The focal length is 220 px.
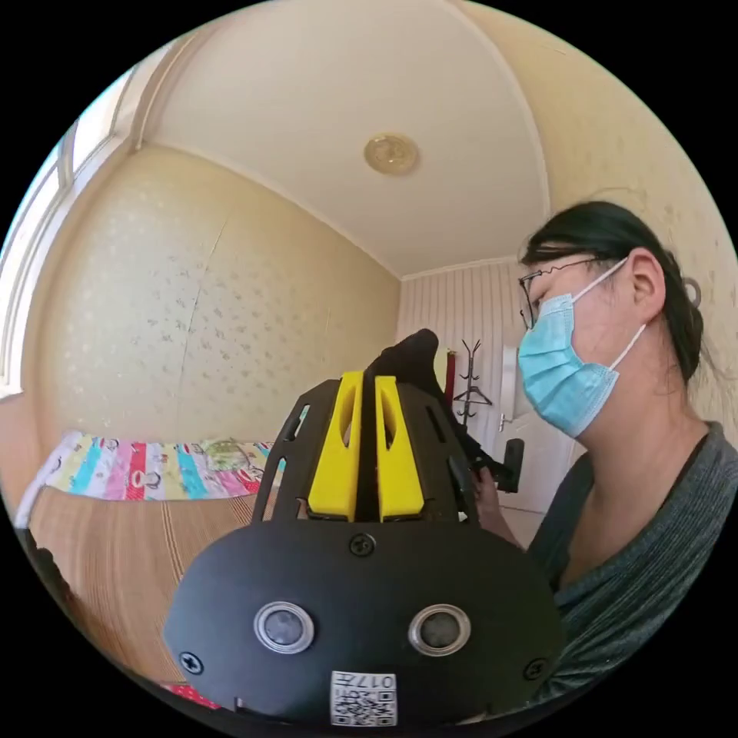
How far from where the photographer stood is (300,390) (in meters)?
2.634
